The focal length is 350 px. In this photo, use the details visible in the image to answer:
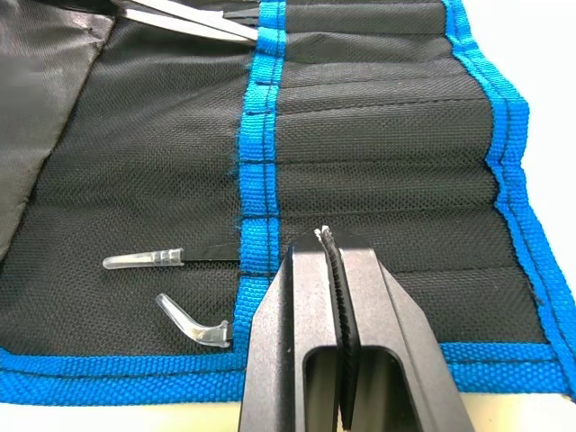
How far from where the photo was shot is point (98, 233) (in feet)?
0.371

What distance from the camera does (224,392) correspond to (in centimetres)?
8.6

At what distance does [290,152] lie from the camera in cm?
11.2

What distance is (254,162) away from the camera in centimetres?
11.2

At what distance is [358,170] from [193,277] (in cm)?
6.0

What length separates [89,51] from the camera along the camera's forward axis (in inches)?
5.83

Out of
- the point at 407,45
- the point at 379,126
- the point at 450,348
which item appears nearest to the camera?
the point at 450,348

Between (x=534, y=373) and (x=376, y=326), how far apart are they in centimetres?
5.1

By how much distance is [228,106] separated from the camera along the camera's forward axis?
0.129 meters

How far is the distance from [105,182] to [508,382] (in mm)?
129

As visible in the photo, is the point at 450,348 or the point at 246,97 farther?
the point at 246,97

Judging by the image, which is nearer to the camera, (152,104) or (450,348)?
(450,348)

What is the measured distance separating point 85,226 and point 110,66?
73mm

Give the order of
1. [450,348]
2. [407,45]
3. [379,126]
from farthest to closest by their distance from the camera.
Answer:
[407,45] → [379,126] → [450,348]

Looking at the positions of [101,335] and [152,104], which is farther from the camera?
[152,104]

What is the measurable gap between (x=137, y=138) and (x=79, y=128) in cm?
3.2

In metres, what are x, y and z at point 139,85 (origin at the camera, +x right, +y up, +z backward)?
(-0.058, 0.050, -0.138)

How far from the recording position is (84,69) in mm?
144

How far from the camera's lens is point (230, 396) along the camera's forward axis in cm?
8.6

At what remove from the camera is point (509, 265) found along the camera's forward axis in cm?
9.8

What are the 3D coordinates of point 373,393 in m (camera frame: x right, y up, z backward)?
(0.015, -0.031, -0.061)

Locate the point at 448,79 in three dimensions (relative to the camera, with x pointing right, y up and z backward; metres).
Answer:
(0.058, 0.048, -0.126)

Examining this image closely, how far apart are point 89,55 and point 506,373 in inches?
7.22
